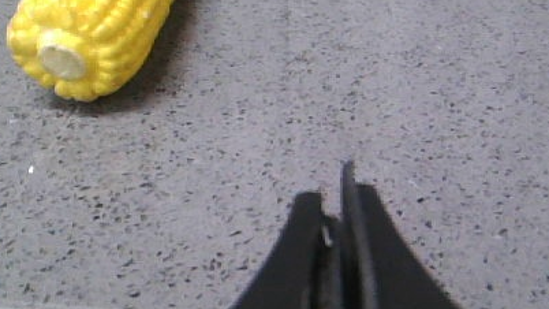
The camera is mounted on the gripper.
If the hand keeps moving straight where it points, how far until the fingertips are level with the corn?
approx. 13.9 cm

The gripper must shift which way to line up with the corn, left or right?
left

